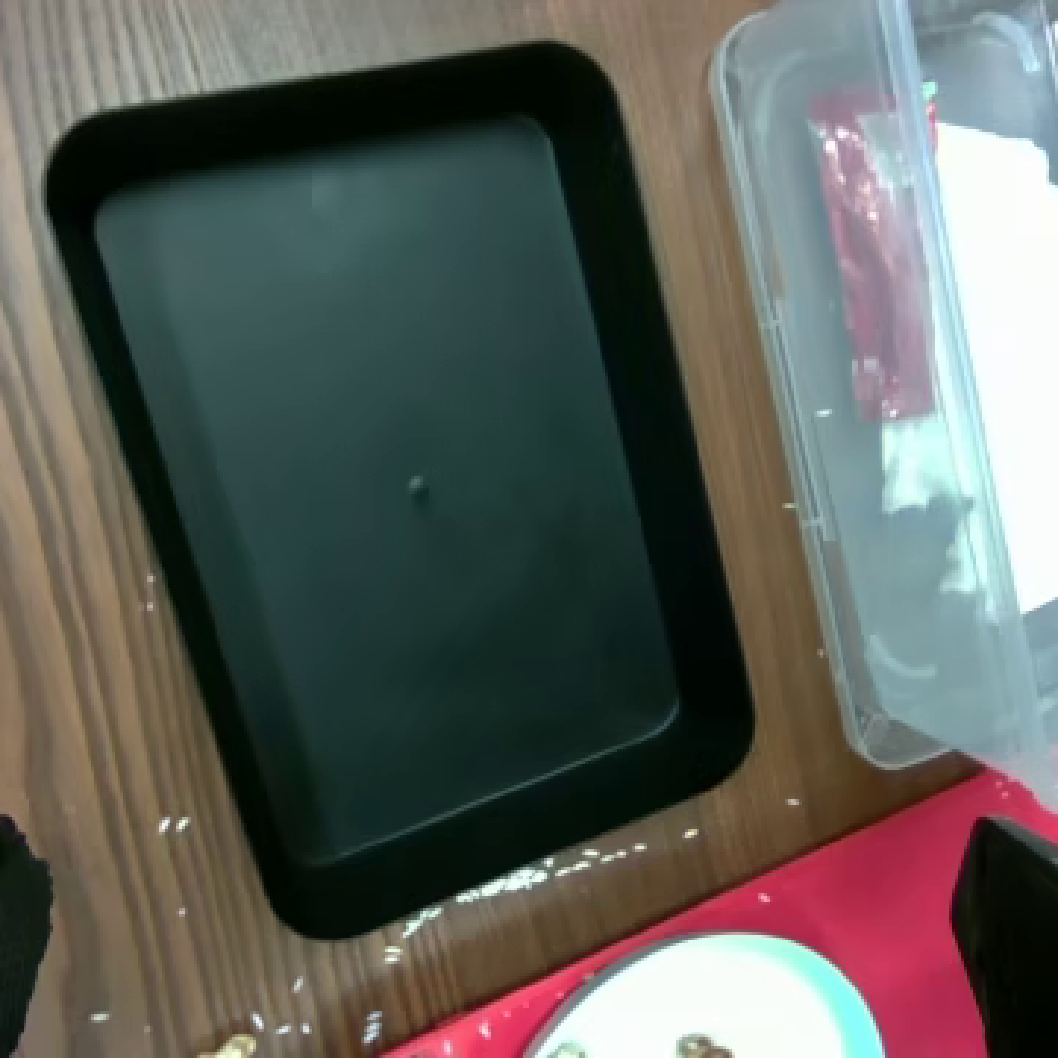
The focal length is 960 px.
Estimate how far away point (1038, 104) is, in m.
0.421
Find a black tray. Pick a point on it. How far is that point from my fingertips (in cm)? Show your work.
Where the fingertips would meet: pixel (491, 868), depth ≈ 9.5 cm
Black tray: pixel (354, 245), depth ≈ 34.1 cm
Ahead = object depth - fingertip depth = 34.1 - 9.5 = 24.6 cm
Right of the fingertips ≈ -5.2 cm
Down from the fingertips ≈ -13.6 cm
Distance = √(ahead² + right² + down²) = √(24.6² + (-5.2)² + (-13.6)²) = 28.6 cm
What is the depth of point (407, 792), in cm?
36.3
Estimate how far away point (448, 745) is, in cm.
36.6
